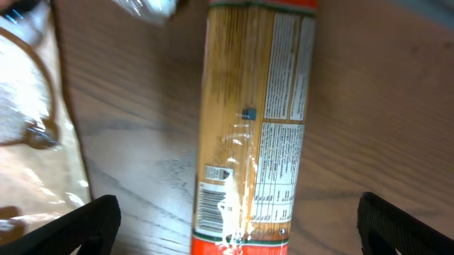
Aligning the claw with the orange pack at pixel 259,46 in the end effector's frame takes 2.2 cm right and 5.2 cm up.
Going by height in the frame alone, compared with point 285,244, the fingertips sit higher.
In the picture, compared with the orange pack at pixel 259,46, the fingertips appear lower.
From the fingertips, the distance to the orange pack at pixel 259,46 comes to 11.5 cm.
